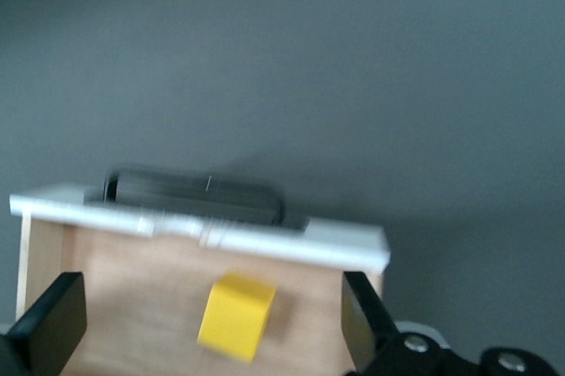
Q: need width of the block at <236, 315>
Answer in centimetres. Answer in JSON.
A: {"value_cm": 5.4}
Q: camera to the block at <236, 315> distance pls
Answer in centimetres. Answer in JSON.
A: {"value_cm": 37.3}
